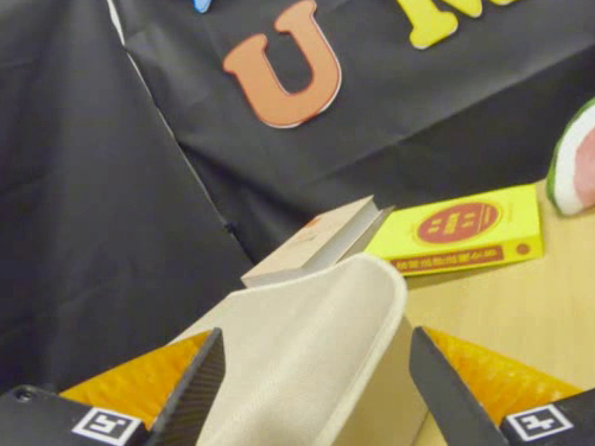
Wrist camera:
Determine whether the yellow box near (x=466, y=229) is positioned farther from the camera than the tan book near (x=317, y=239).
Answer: no
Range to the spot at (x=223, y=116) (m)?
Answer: approximately 1.078 meters
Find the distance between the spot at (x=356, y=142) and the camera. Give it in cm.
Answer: approximately 89.9 centimeters
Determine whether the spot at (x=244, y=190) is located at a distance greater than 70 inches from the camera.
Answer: no
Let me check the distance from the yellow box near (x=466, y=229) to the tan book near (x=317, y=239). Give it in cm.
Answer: approximately 25.4 centimeters
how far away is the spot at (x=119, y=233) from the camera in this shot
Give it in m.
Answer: approximately 1.027 meters
